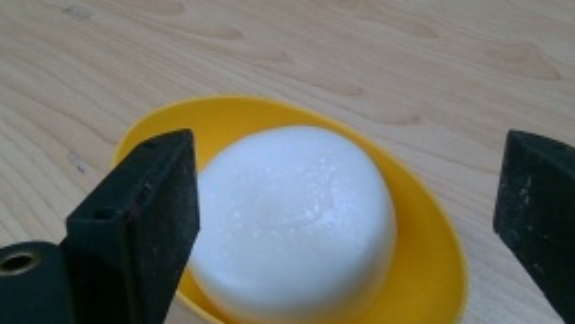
what depth is the yellow bowl at (416, 280) at
Measure in metres. If something is missing from the image, reply "None".
0.148

What's the distance from my viewpoint to the spot at (163, 45) (metres)?
0.290

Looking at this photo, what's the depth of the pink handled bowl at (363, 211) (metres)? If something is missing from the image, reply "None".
None

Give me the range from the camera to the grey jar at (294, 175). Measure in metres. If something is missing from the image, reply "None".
None

